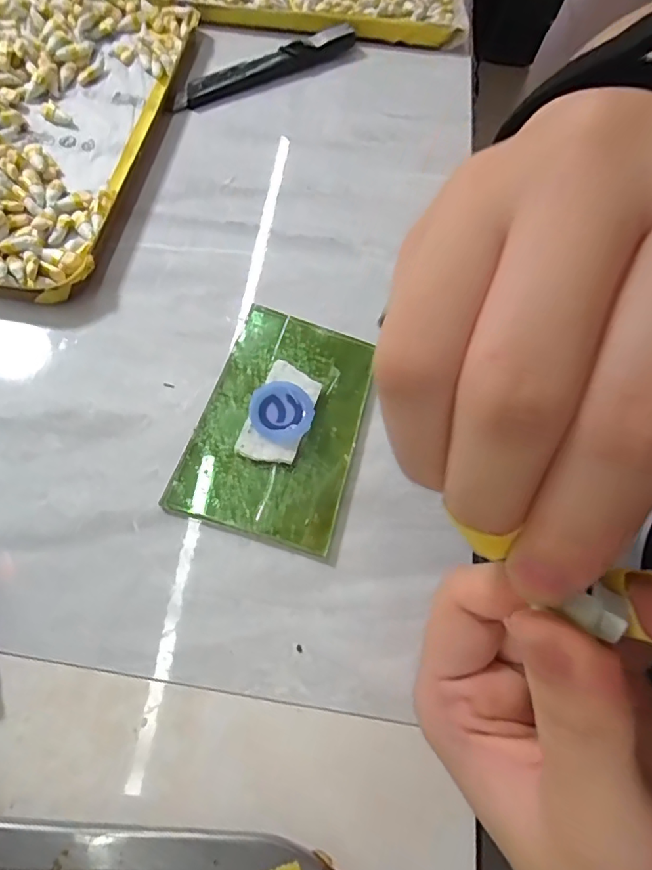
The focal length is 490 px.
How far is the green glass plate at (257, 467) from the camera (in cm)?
21.4
